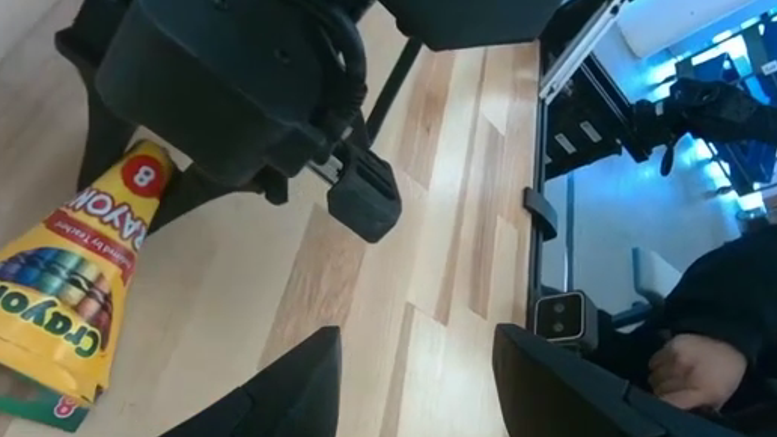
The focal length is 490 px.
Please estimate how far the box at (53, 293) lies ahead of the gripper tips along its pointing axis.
About 2.7 inches.

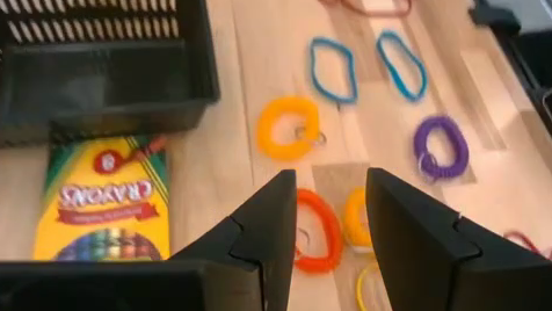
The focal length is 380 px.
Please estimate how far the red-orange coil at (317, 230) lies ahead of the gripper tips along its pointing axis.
About 4.5 inches.

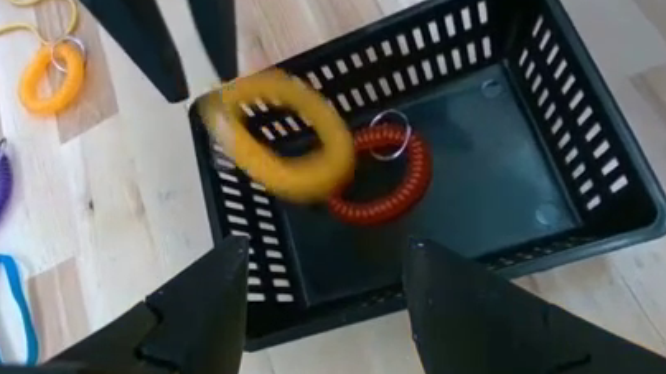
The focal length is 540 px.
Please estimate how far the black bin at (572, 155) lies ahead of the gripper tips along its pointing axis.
About 4.2 inches.

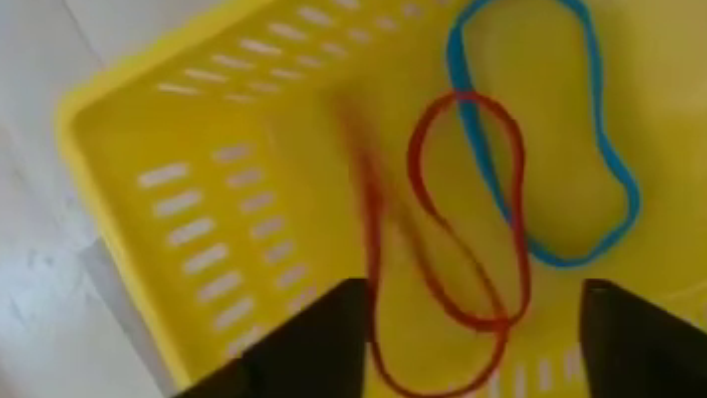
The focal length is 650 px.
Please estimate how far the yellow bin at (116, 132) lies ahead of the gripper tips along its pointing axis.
About 1.4 inches.

